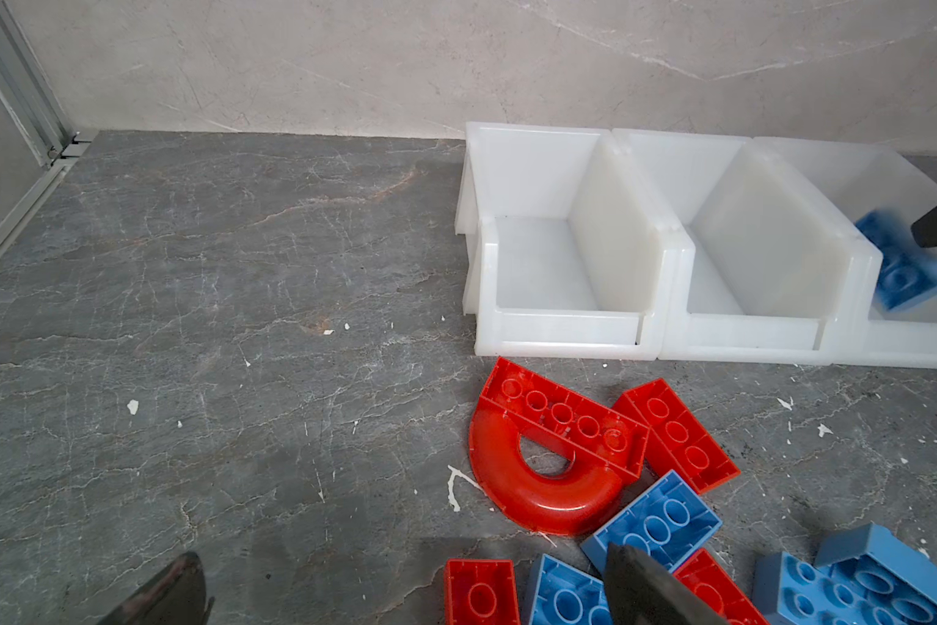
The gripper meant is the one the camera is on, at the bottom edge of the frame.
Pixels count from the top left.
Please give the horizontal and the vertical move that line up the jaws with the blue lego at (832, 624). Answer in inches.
right by 7.9 inches, down by 4.3 inches
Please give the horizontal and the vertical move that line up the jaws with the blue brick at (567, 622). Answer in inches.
right by 2.8 inches, down by 3.8 inches
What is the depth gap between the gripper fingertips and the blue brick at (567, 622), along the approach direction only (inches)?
approx. 2.0 inches
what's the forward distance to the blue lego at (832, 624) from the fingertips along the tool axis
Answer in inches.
approx. 2.2 inches
